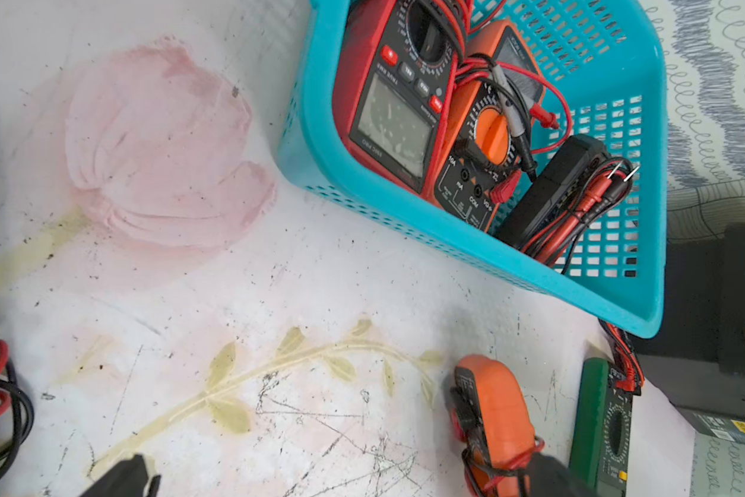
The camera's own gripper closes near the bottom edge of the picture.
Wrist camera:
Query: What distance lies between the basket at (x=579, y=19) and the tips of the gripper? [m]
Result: Approximately 0.413 m.
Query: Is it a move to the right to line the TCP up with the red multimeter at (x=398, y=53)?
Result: Yes.
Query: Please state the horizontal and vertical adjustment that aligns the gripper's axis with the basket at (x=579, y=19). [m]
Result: Right by 0.213 m, then up by 0.103 m.
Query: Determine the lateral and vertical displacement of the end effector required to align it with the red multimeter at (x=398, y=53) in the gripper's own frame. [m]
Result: Right by 0.037 m, then up by 0.081 m.
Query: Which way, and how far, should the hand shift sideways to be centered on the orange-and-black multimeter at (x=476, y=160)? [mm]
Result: Right by 103 mm.
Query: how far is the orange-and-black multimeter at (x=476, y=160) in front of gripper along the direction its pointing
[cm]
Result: Approximately 23.0 cm.
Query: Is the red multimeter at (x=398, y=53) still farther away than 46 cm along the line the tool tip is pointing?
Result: No.
